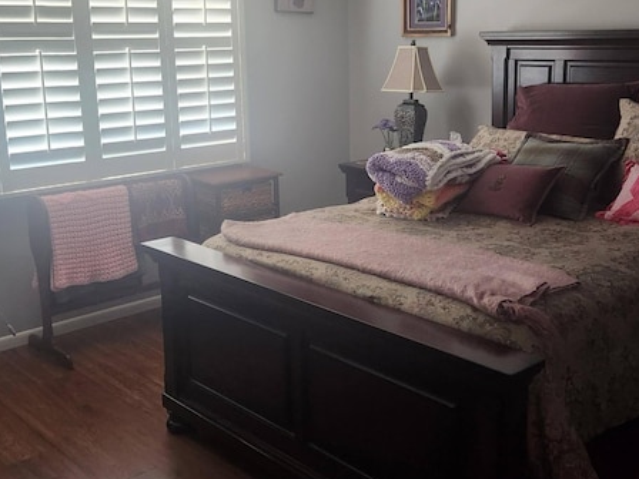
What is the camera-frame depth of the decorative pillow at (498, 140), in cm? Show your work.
Edge pixels: (476, 130), (521, 147)
True size parallel to the image plane ≈ 21.7 cm
Size in the image = √((521 - 476)² + (147 - 130)²) = 48 px
Focal length ≈ 780 px
Distance from the camera = focal length × true size / size in the image = 780 × 21.7 / 48 = 352.6 cm
